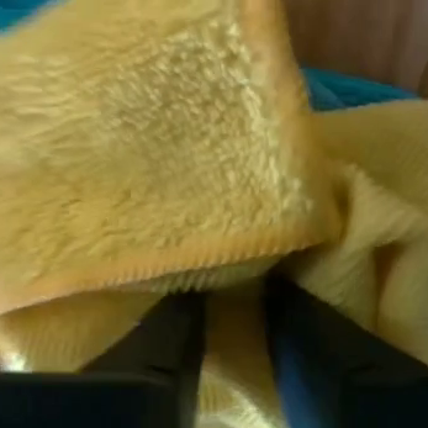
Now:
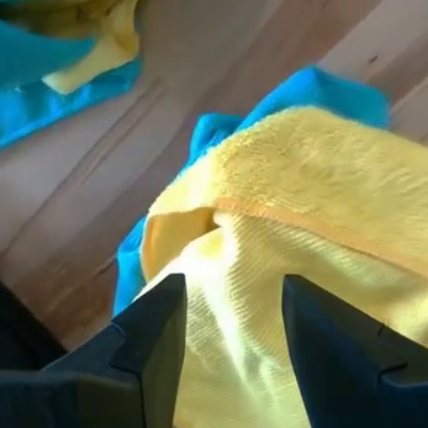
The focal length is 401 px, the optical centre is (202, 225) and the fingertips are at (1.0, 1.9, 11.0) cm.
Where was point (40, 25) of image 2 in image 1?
out of view
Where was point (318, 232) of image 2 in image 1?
[82, 287]
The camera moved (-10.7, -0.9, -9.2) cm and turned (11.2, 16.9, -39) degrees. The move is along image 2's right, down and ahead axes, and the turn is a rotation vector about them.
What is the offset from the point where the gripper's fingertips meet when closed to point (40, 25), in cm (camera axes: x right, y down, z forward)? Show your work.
In image 1: out of view, so can't triangulate
Depth by eye ~ 18.7 cm
Right of the camera ~ -7.7 cm
Down from the camera ~ -9.5 cm
From the fingertips = (right, down, depth) - fingertips = (-7.7, -9.5, 18.7) - (1.0, 1.9, 11.0) = (-8.7, -11.4, 7.7) cm
Is that point where the fingertips would close? no
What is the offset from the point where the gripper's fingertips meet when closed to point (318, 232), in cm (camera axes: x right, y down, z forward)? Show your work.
In image 1: (82, 287)
Lens distortion: small
Without the rotation = (82, 287) rotated by (-11.2, -16.9, 39) degrees = (-105, 228)
Parallax in x = -105 - 318 = -423 px
Pixels from centre = -105 - 202 = -307 px
Depth = (focal length * move right - pixels from centre * move ahead) / parallax = (401 * (-10.7) - (-307) * (-9.2)) / (-423) = (-4290.7 - 2824.4) / (-423) = -7115.1 / (-423) = 16.8 cm
Right of the camera = (x - centre x) * depth / focal length = (318 - 202) * 16.8 / 401 = 4.9 cm
Down from the camera = (y - centre y) * depth / focal length = (232 - 225) * 16.8 / 401 = 0.3 cm
From the fingertips = (right, down, depth) - fingertips = (4.9, 0.3, 16.8) - (1.0, 1.9, 11.0) = (3.9, -1.6, 5.8) cm
Is that point where the fingertips would close? no
